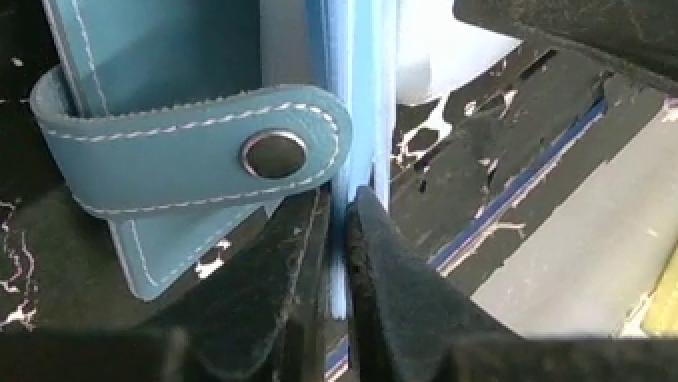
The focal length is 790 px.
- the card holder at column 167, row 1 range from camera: 129 mm.
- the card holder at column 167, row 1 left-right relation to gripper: Left.
